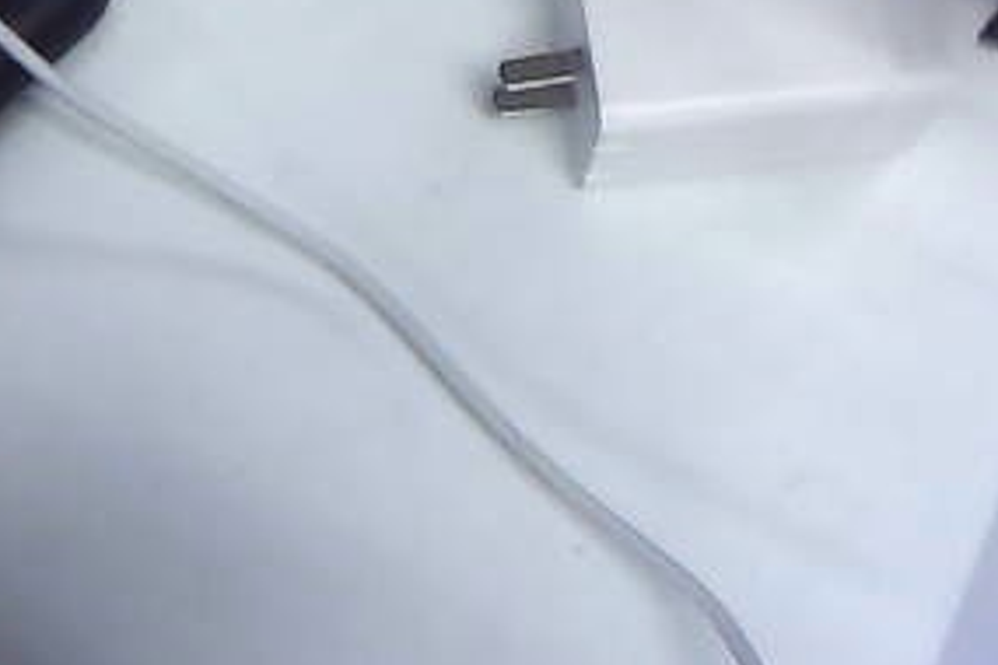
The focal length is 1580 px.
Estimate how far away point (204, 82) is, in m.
0.33
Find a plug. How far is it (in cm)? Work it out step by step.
Position in the image: (740, 40)
Edge pixels: (502, 68), (958, 21)
Size in the image = √((958 − 502)² + (68 − 21)²) = 458 px
True size ≈ 8.4 cm
Distance = focal length × true size / size in the image = 1580 × 8.4 / 458 = 29.0 cm
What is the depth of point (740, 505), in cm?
30.1
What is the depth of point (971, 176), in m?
0.32
